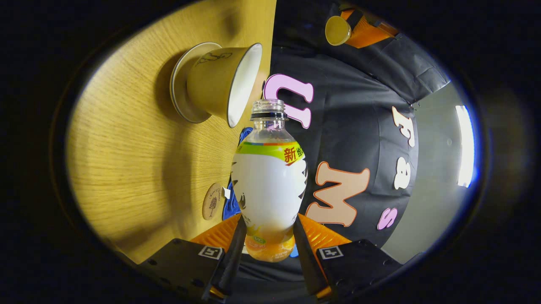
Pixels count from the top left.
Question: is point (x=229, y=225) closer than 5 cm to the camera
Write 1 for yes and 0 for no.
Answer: 0

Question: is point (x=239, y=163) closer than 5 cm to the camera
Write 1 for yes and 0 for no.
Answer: 0

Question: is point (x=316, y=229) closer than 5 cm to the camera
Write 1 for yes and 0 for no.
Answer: 0

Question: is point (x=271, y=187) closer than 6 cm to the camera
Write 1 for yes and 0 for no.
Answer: 0

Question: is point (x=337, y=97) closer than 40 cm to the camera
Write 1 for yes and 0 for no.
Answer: 0

